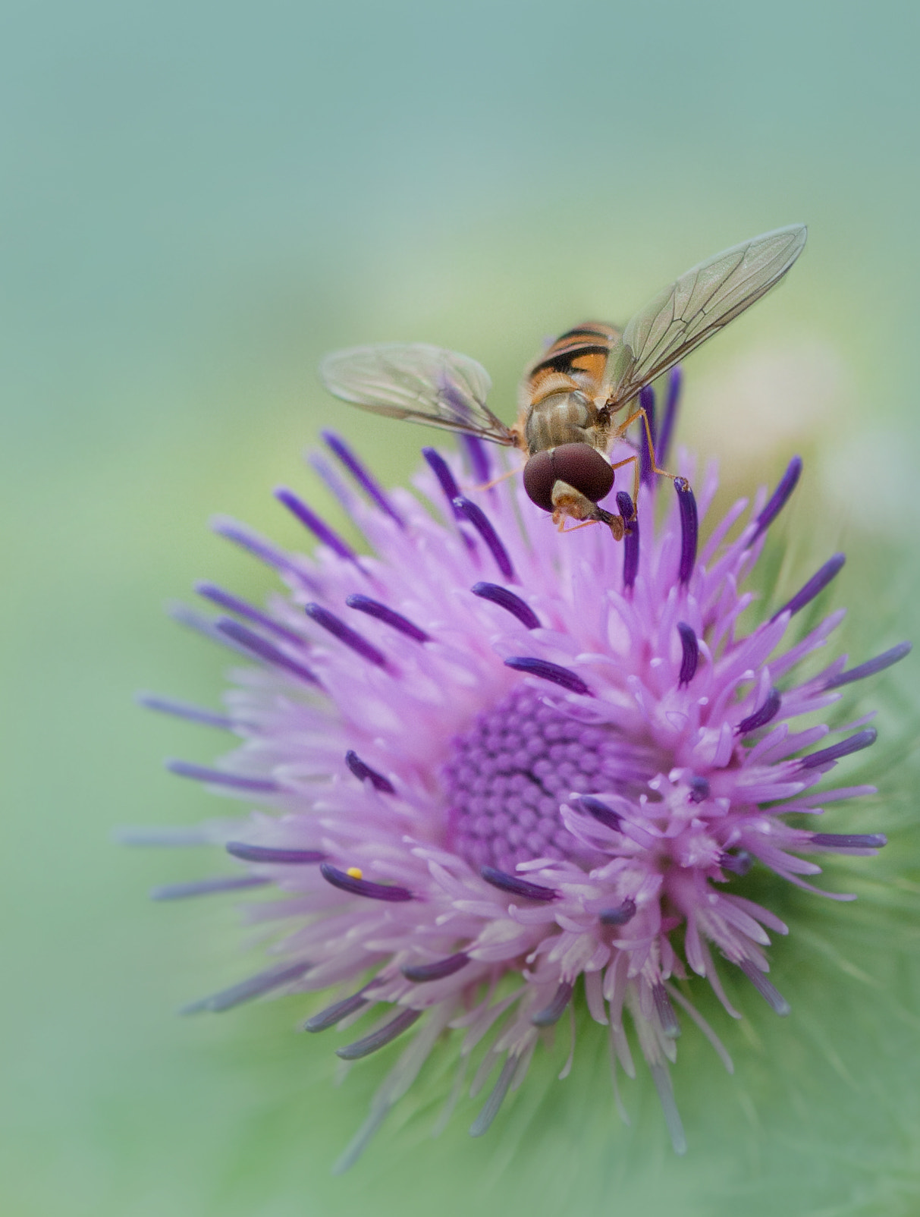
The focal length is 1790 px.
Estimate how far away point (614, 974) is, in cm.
6.8
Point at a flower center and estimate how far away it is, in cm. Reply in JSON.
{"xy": [529, 781], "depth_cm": 7.1}
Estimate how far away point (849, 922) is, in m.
0.071
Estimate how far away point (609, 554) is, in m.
0.073
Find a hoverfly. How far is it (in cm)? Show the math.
Pixel: (569, 378)
Opposite edges: (353, 403), (802, 246)
Size in the image = √((802 − 353)² + (403 − 246)²) = 476 px
Real size ≈ 1.9 cm
Depth = focal length × real size ÷ size in the image = 1790 × 1.9 ÷ 476 = 7.1 cm
